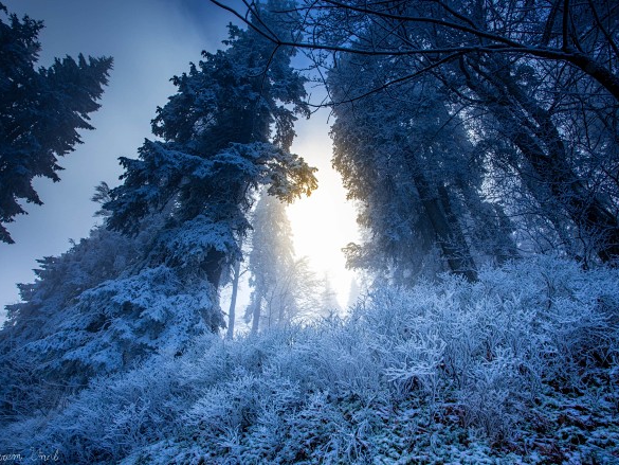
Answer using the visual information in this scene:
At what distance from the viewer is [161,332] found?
6.52 meters

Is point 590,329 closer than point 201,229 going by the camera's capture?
Yes

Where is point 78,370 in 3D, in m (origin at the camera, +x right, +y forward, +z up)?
(-5.36, 6.18, -3.19)

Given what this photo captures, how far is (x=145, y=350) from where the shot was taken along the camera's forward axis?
6.16 m

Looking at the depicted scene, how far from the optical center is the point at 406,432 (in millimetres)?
1977

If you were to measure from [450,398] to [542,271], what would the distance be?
207 centimetres

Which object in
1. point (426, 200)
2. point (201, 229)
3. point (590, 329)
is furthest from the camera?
point (426, 200)

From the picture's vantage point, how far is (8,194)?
1140cm

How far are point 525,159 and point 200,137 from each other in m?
9.69

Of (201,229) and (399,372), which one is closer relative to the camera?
(399,372)

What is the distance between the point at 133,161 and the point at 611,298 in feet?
31.9

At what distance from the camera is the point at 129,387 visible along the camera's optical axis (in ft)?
14.7

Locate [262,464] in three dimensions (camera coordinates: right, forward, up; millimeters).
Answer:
(-382, 2181, -1902)

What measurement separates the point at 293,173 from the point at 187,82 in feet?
15.7

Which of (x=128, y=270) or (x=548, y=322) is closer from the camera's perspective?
(x=548, y=322)

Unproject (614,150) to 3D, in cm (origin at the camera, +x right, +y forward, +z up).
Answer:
(446, 387, 119)

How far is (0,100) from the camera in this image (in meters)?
11.1

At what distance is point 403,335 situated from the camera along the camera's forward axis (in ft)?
9.68

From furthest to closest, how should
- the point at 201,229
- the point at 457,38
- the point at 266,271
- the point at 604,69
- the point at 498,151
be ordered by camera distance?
the point at 266,271
the point at 201,229
the point at 498,151
the point at 457,38
the point at 604,69

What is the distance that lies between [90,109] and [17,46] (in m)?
3.77

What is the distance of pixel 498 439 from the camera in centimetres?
170

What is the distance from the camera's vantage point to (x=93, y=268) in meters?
13.2

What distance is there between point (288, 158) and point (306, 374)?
734 cm
